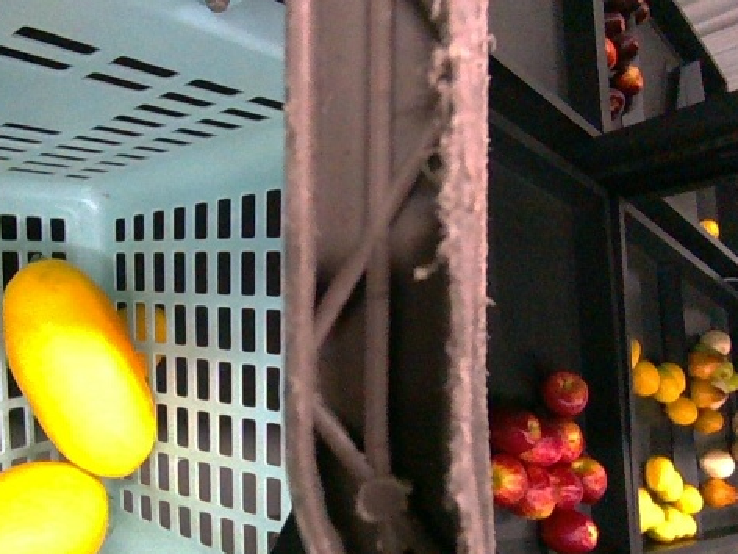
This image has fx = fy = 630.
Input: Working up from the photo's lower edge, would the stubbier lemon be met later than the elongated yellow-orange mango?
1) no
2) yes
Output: 1)
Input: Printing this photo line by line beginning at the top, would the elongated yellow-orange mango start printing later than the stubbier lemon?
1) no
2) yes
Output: 1)
